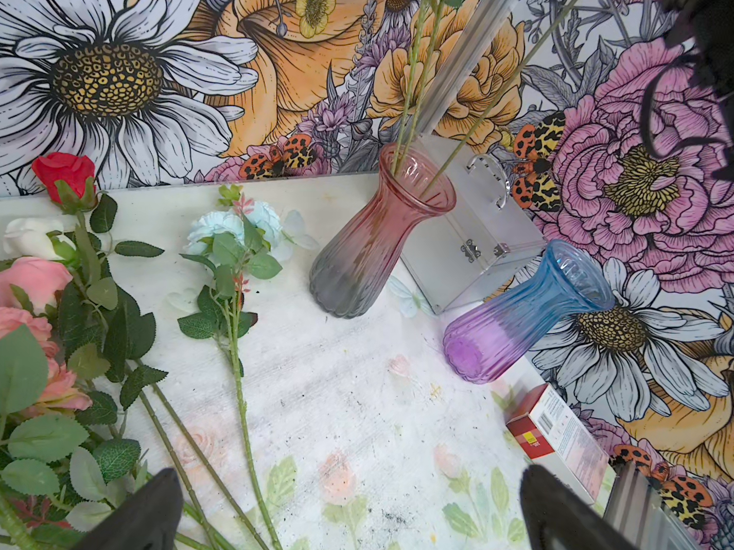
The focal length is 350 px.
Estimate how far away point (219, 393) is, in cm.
37.3
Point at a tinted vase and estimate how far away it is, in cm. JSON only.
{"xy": [491, 335], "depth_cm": 50.4}
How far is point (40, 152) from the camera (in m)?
0.386
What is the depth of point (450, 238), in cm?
56.8
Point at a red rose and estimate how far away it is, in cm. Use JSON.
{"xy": [69, 168], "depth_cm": 38.2}
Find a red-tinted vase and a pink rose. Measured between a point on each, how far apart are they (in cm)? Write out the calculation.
Red-tinted vase: at (357, 258), depth ≈ 43.4 cm
Pink rose: at (42, 278), depth ≈ 31.1 cm
Gap across the image ≈ 28.5 cm
Depth gap = 43.4 − 31.1 = 12.3 cm
Total distance = √(gap across the image² + depth gap²) = √(28.5² + 12.3²) = 31.0 cm
